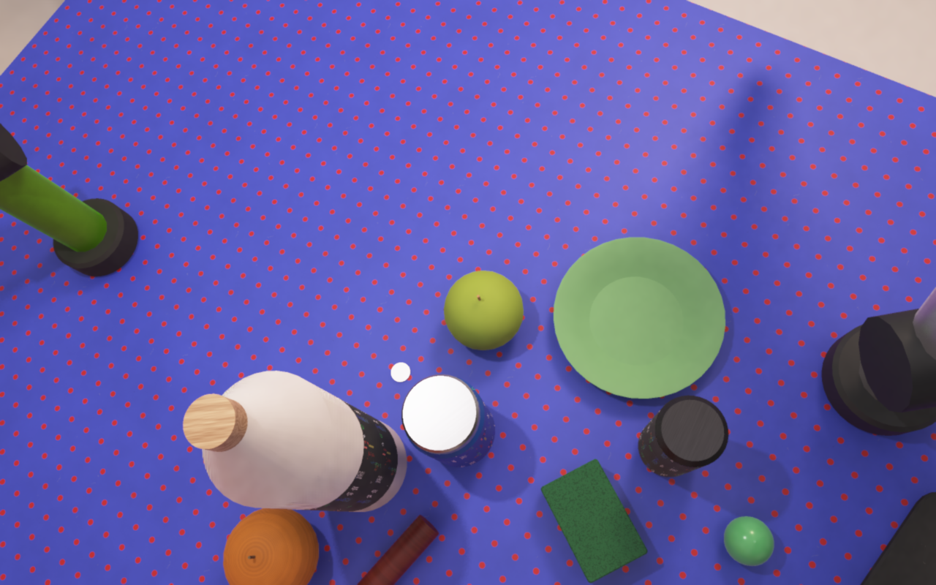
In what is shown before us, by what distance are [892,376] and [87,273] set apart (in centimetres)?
77.8

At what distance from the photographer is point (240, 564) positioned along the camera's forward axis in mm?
589

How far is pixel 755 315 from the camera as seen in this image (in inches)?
26.46

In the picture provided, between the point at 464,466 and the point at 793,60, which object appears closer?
the point at 464,466

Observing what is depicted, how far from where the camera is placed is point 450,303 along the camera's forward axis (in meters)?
0.651

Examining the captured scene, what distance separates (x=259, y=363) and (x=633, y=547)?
40.3 centimetres

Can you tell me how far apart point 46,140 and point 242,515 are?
521 millimetres

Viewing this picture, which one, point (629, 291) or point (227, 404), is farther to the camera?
point (629, 291)

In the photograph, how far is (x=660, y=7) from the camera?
79.2cm

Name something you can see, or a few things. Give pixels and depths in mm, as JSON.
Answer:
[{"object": "jar", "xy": [447, 420], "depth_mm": 555}, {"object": "can", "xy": [683, 436], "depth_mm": 518}]

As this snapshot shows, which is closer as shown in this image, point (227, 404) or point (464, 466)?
point (227, 404)

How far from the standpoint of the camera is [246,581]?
587 mm

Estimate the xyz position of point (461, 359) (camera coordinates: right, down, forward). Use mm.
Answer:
(-7, 66, 696)

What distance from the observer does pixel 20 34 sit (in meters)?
1.854

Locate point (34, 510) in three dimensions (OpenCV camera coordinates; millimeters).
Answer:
(-435, 219, 703)

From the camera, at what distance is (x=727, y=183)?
71.7 centimetres

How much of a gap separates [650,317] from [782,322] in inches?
4.85

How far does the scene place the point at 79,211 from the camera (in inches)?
27.99
